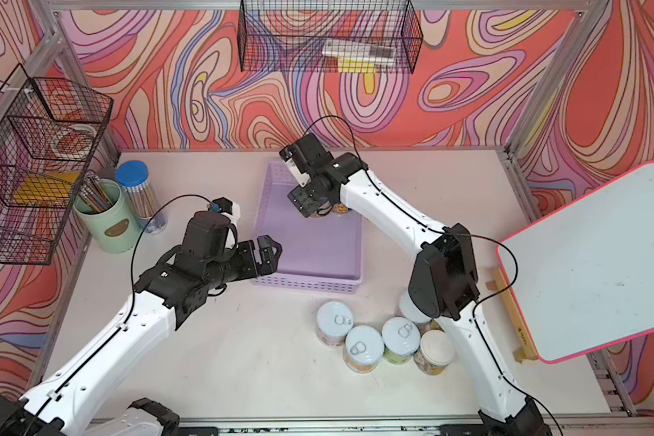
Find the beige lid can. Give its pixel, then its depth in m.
(437, 349), 0.798 m
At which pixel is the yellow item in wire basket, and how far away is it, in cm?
(35, 189), 72.8 cm
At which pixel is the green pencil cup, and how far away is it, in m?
(100, 205), 0.934 m
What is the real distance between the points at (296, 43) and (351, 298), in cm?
62.2
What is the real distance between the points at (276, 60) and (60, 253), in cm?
70.1
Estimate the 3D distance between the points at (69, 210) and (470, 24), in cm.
95.2
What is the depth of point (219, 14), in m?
0.954
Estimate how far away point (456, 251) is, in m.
0.647
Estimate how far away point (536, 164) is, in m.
1.165
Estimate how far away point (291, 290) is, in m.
0.937
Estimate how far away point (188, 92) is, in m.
1.117
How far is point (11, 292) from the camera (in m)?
0.833
